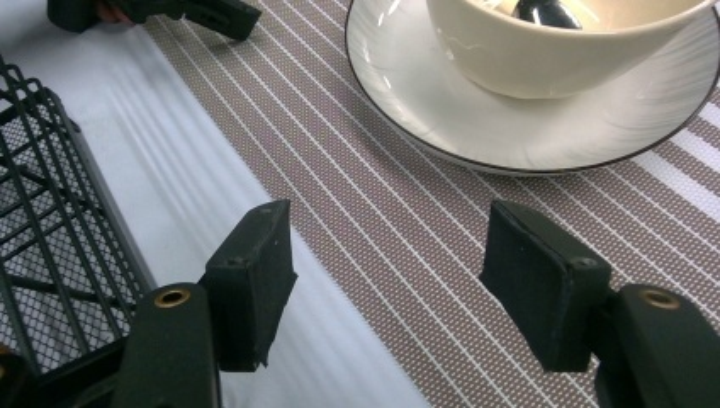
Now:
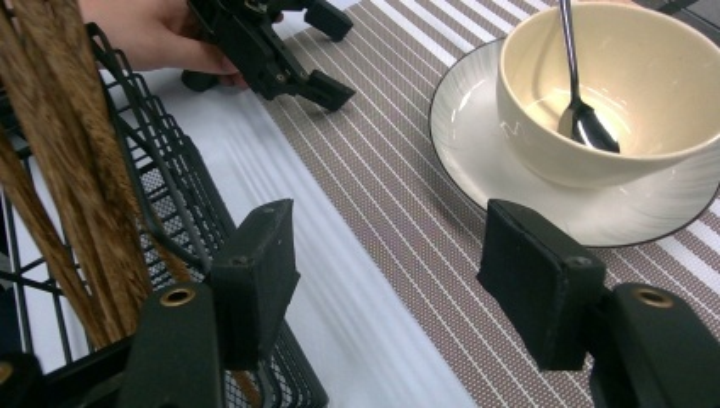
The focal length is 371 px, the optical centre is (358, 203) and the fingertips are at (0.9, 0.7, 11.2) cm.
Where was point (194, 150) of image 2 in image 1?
[58, 108]
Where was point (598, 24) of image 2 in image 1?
out of view
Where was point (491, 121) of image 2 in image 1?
[428, 32]
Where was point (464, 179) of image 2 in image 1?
[396, 105]
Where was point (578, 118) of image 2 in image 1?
[530, 2]
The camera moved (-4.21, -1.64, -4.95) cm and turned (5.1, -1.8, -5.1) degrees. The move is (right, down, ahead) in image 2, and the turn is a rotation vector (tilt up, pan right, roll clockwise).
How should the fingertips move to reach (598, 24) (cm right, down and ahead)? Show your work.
Same point in image 1: out of view, so can't triangulate
Depth by eye ≈ 23.7 cm
Right of the camera ≈ 15.5 cm
Down from the camera ≈ -11.6 cm
From the fingertips = (right, down, depth) - fingertips = (15.5, -11.6, 23.7) - (0.9, 0.7, 11.2) = (14.6, -12.3, 12.5) cm
Between the fingers? no
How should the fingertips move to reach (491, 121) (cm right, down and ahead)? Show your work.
Same point in image 1: (428, 32)
Lens distortion: small
With the camera's turn undone = (428, 32) rotated by (-5.1, 1.8, 5.1) degrees = (451, 77)
Shift in y = 77 - 121 = -44 px
Pixels from centre = 77 - 203 = -126 px
Depth = (focal length × move down - pixels from centre × move ahead) / shift = (371 × (-1.64) - (-126) × (-4.95)) / (-44) = (-608.44 - 623.7) / (-44) = -1232.14 / (-44) = 28.0 cm
Right of the camera = (x - centre x) × depth / focal length = (491 - 358) × 28.0 / 371 = 10.0 cm
Down from the camera = (y - centre y) × depth / focal length = (121 - 203) × 28.0 / 371 = -6.2 cm
From the fingertips = (right, down, depth) - fingertips = (10.0, -6.2, 28.0) - (0.9, 0.7, 11.2) = (9.1, -6.9, 16.8) cm
Between the fingers? no
